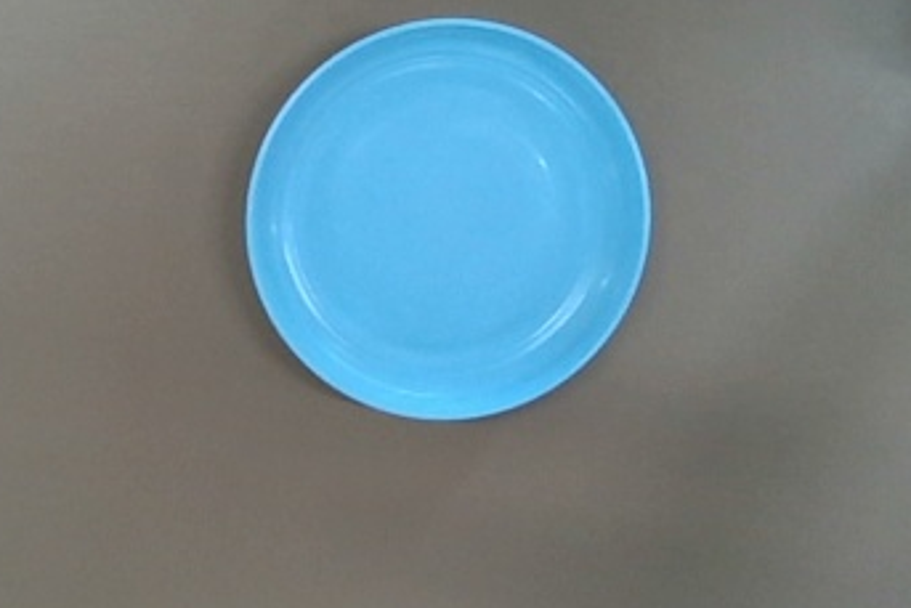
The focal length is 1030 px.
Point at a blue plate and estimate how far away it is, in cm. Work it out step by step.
Pixel: (450, 181)
Endpoints: (248, 219), (649, 219)
Size in pixels = 649 - 248 = 401 px
Physical size ~ 20.0 cm
Depth = focal length * physical size / size in pixels = 1030 * 20.0 / 401 = 51.4 cm
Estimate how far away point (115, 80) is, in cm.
52.3
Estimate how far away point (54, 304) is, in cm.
54.4
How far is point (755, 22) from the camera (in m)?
0.510
